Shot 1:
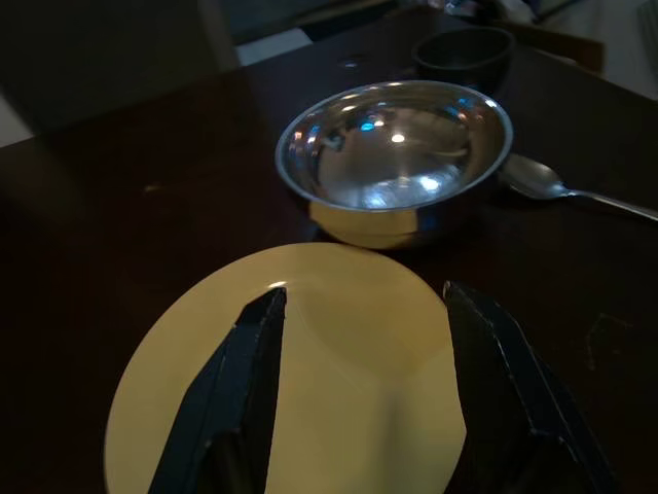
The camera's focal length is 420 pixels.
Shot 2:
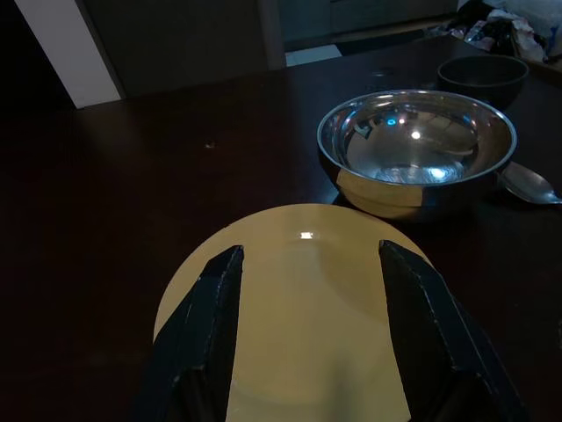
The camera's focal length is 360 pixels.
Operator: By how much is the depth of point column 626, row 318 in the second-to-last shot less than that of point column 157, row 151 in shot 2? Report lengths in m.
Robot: 0.255 meters
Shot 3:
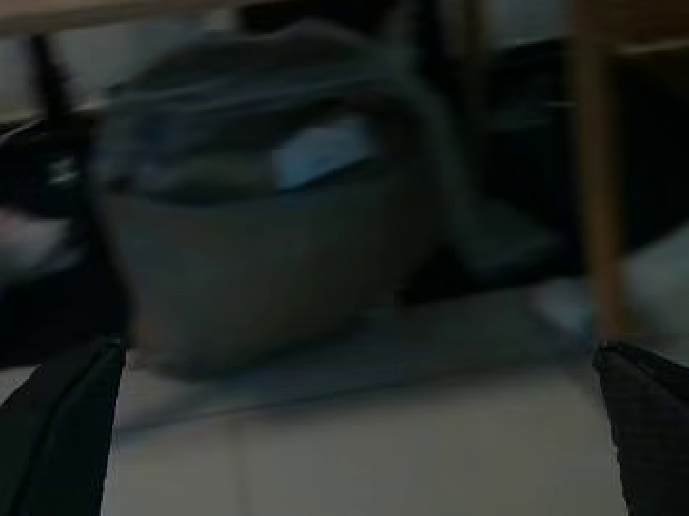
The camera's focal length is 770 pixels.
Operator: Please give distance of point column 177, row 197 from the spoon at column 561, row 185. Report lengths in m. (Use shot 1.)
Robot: around 0.350 meters
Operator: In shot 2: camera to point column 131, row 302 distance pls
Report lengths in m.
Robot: around 0.293 meters
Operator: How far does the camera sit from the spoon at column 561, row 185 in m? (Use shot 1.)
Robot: around 0.318 meters
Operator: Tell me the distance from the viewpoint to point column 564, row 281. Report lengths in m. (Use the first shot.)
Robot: around 0.265 meters
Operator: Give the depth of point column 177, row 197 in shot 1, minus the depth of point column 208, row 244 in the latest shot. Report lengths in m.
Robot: -0.570 meters
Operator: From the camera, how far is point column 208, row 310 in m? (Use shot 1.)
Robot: around 0.293 meters
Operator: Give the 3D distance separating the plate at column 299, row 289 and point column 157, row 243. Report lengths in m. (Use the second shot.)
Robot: around 0.153 meters
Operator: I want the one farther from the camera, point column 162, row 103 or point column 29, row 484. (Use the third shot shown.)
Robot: point column 162, row 103
